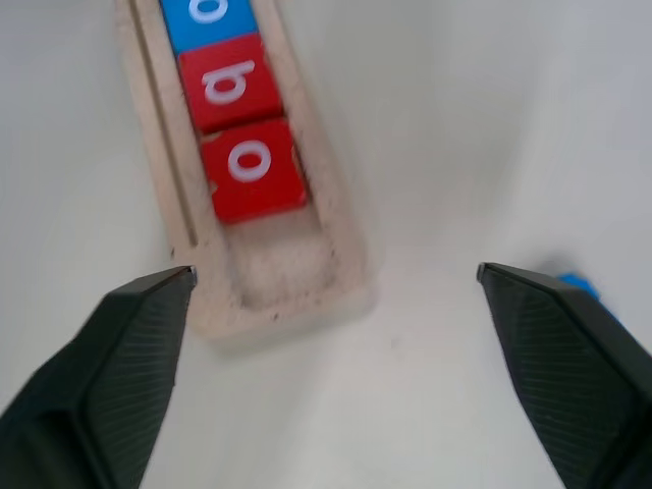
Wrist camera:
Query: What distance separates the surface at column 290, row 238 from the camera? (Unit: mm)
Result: 133 mm
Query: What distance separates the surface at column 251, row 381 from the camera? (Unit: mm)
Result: 127 mm
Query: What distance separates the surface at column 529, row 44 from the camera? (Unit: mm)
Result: 148 mm
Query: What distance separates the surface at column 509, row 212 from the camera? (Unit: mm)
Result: 136 mm
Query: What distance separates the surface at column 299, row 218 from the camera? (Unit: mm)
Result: 134 mm
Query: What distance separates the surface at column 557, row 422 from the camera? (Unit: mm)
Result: 71 mm
